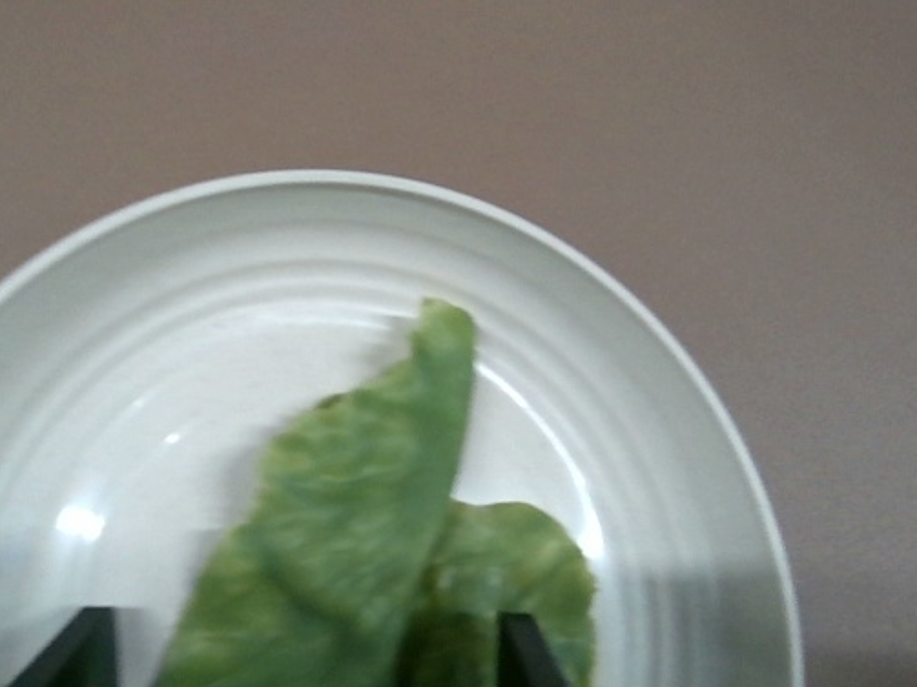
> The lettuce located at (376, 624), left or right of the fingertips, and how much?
Right by 0.6 in.
